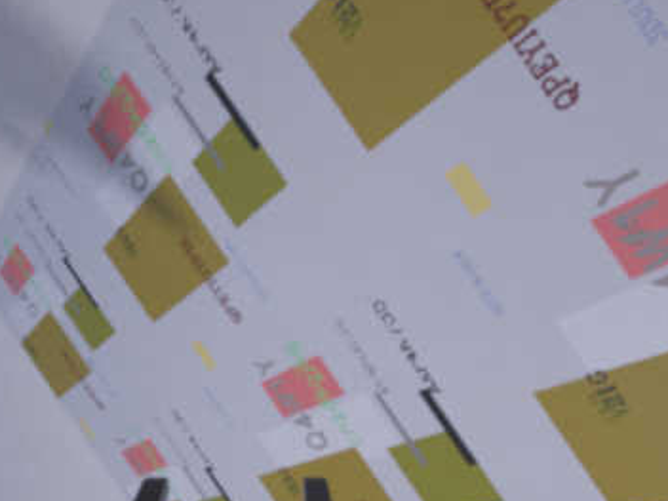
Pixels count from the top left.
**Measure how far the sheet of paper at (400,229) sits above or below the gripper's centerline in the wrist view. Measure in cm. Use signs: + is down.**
-4.6

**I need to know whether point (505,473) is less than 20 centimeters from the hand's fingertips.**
yes

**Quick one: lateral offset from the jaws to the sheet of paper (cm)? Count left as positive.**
-4.4

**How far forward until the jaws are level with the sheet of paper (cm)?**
4.5

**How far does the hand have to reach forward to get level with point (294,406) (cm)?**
5.7

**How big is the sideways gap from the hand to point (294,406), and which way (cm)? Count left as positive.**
-1.6

